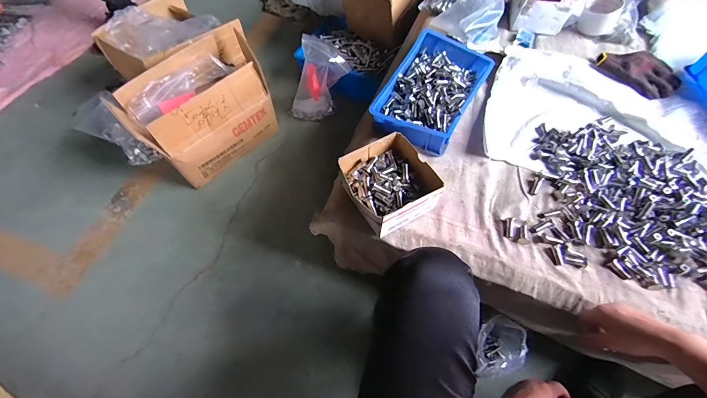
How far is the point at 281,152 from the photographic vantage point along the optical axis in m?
1.048

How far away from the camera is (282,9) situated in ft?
4.849

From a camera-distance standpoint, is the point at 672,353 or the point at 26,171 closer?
the point at 672,353

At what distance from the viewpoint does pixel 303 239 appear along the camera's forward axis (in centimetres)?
88.9

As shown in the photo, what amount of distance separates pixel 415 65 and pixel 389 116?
0.150m

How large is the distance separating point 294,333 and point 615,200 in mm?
757

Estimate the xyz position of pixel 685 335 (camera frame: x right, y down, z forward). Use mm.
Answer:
(410, 168, 393)

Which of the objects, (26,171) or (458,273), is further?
(26,171)

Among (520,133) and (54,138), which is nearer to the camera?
(520,133)

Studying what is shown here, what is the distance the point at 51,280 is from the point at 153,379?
17.67 inches

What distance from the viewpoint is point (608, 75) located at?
749 mm

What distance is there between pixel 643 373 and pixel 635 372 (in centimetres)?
1.3

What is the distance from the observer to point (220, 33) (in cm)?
106.1

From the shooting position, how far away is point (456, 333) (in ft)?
1.327

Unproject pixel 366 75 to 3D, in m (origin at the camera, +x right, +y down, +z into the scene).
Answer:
(0.044, -0.411, 1.063)

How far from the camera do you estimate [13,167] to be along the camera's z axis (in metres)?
1.183

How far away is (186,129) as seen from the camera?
871 millimetres

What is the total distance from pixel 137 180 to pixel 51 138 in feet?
1.747

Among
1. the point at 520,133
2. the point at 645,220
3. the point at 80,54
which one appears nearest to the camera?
the point at 645,220

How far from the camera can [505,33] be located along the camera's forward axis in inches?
33.68

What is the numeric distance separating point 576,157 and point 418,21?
1.945 ft

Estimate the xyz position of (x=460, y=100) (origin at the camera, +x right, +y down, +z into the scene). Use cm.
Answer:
(22.0, -20.3, 65.4)

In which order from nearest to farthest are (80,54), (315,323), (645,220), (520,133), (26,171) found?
(645,220) < (520,133) < (315,323) < (26,171) < (80,54)
